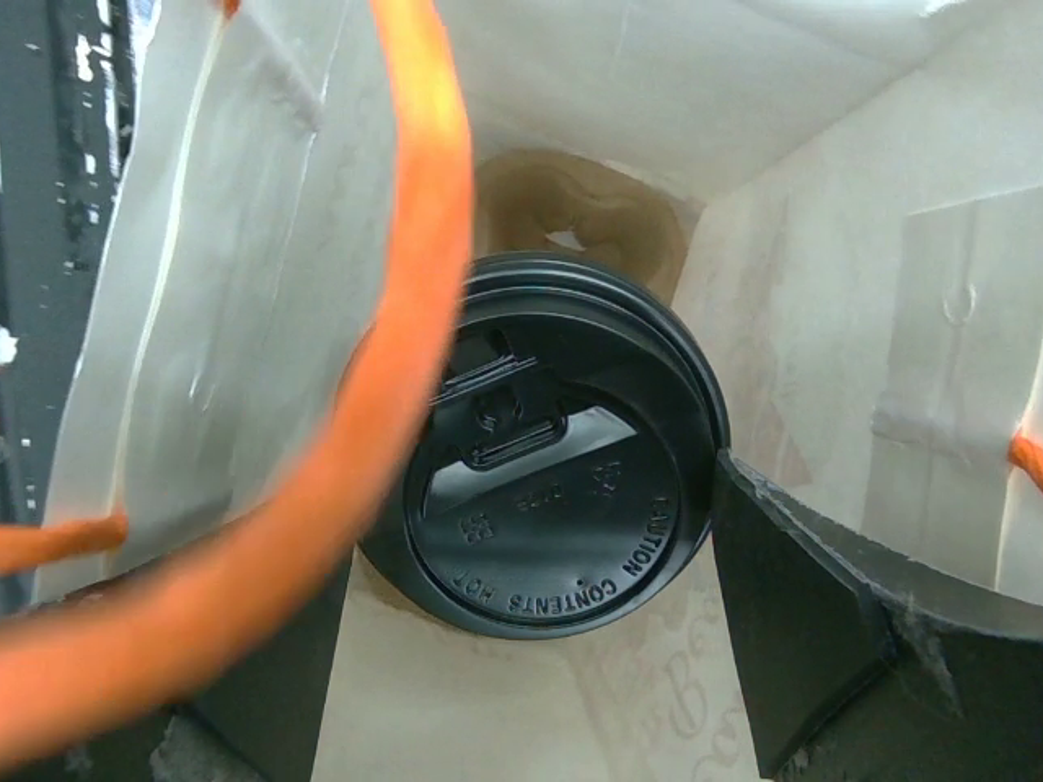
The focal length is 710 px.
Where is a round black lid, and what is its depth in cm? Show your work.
Position in the image: (543, 522)
Endpoints: (494, 634), (637, 288)
Apparent size = sqrt((637 - 494)^2 + (634 - 288)^2) = 374 px
Actual size ≈ 8.0 cm
Distance = focal length * actual size / apparent size = 710 * 8.0 / 374 = 15.2 cm
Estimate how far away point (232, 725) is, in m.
0.086
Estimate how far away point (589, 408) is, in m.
0.141
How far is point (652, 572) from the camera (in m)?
0.151
